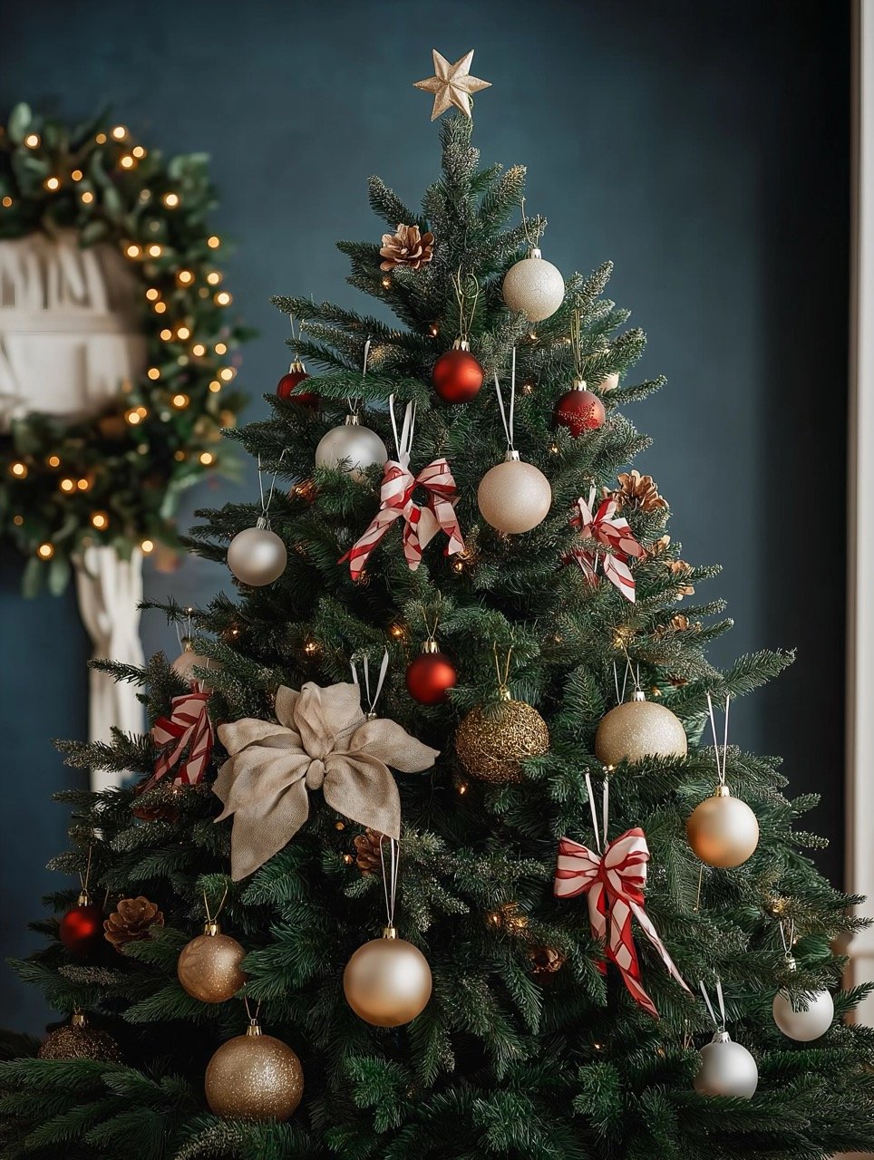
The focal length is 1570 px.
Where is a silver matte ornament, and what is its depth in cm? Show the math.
Pixel: (514, 496)
Edges: (513, 451), (514, 534)
Size in the image = sqrt((514 - 513)^2 + (534 - 451)^2) = 83 px
True size ≈ 7.5 cm
Distance from the camera = focal length * true size / size in the image = 1570 * 7.5 / 83 = 141.9 cm
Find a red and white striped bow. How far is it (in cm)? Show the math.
Pixel: (614, 903)
Edges: (568, 837), (655, 1016)
Size in the image = sqrt((655 - 568)^2 + (1016 - 837)^2) = 199 px
True size ≈ 17.3 cm
Distance from the camera = focal length * true size / size in the image = 1570 * 17.3 / 199 = 136.5 cm
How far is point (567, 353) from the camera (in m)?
1.596
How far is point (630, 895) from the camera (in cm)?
135.8
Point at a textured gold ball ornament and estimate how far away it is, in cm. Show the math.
Pixel: (388, 981)
Edges: (382, 1026), (393, 927)
Size in the image = sqrt((393 - 382)^2 + (1026 - 927)^2) = 100 px
True size ≈ 8.5 cm
Distance from the camera = focal length * true size / size in the image = 1570 * 8.5 / 100 = 133.4 cm
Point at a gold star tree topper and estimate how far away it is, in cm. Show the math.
Pixel: (451, 83)
Edges: (431, 119), (472, 49)
Size in the image = sqrt((472 - 431)^2 + (119 - 49)^2) = 81 px
True size ≈ 8.2 cm
Distance from the camera = focal length * true size / size in the image = 1570 * 8.2 / 81 = 158.9 cm
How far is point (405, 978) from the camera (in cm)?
134.7
